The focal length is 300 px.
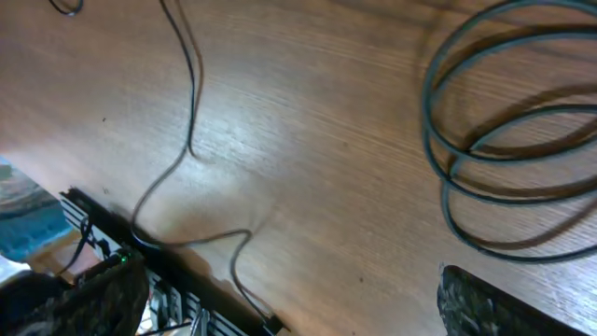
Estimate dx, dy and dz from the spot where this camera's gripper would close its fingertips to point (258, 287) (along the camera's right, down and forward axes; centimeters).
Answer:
(-3.9, 9.2, 22.7)

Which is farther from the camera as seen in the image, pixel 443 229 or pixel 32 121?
pixel 32 121

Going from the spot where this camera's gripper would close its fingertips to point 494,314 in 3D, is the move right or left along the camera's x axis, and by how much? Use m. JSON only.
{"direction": "right", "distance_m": 0.046}

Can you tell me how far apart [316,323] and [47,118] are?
0.493 metres

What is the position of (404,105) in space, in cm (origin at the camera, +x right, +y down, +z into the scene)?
(6.5, -3.8, 18.1)

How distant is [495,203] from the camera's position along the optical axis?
169 millimetres

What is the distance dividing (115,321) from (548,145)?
19.6 cm

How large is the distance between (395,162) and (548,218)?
0.280ft

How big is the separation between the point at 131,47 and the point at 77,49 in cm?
10.9

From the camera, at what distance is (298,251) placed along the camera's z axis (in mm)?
271

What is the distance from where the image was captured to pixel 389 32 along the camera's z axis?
0.172 m

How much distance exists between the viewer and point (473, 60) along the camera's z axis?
15.5 cm

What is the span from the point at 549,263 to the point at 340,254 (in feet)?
0.439

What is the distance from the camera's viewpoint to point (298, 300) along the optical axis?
294 mm

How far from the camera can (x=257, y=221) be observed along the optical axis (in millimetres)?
286

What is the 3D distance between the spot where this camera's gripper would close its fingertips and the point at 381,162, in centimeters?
12.7

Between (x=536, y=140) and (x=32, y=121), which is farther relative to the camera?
(x=32, y=121)

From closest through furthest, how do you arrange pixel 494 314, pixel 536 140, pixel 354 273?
pixel 494 314
pixel 536 140
pixel 354 273

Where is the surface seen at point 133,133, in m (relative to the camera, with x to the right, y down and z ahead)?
(-0.186, -0.040, 0.347)

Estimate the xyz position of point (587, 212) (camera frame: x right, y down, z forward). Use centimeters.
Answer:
(14.8, 2.3, 15.2)

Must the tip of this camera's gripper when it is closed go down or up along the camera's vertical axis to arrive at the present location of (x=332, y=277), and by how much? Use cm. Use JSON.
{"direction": "down", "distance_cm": 6.0}

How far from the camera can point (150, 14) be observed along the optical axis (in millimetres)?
268

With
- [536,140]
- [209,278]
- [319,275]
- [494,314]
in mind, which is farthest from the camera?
[209,278]

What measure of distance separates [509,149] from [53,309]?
0.195 metres

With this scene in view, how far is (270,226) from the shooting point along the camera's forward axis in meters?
0.280

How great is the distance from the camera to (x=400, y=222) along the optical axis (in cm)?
20.9

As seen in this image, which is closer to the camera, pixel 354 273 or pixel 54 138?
pixel 354 273
